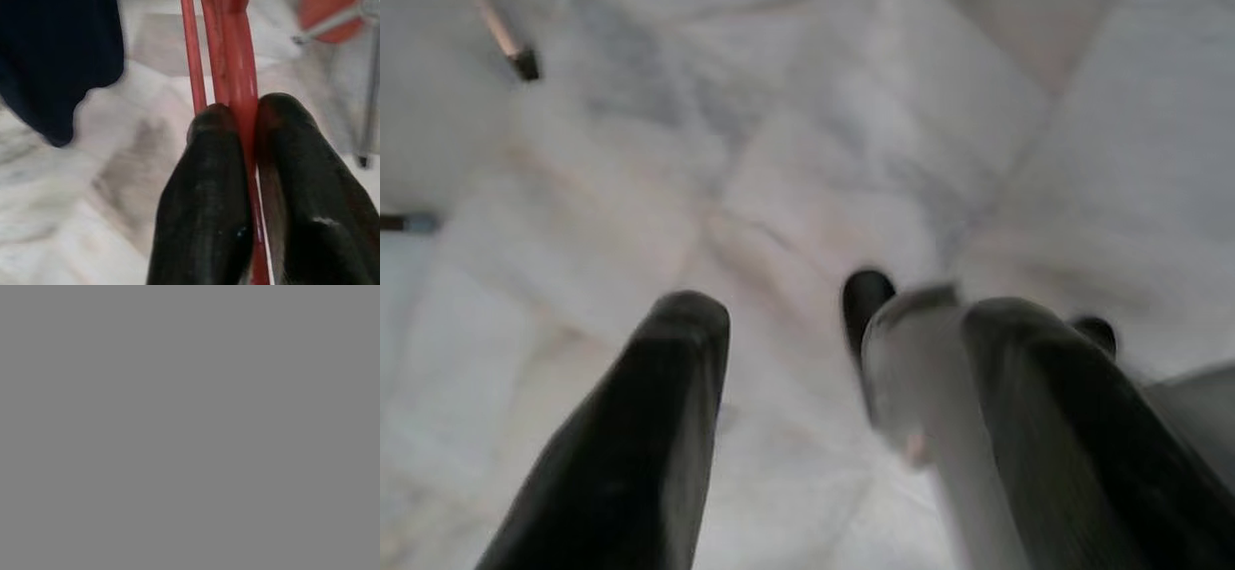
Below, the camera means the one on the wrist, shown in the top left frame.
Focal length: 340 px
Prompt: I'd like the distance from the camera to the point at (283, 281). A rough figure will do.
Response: 7 centimetres

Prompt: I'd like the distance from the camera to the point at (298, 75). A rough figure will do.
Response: 90 centimetres

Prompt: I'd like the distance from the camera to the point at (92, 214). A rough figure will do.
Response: 78 centimetres

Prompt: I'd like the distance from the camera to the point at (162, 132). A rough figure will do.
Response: 86 centimetres

